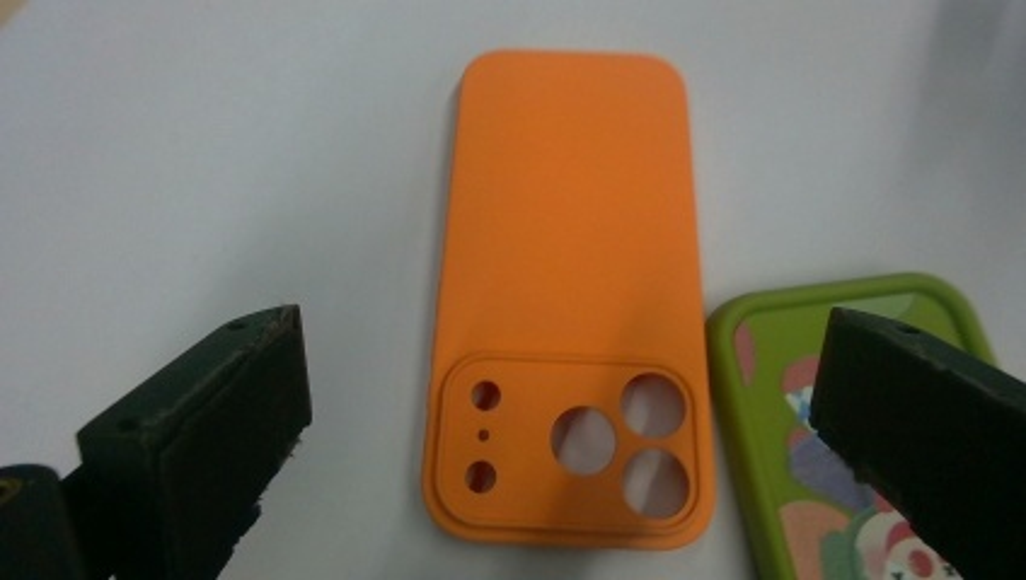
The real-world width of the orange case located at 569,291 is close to 7 cm.
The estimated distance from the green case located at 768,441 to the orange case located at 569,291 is 6 cm.
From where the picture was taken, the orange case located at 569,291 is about 15 cm away.
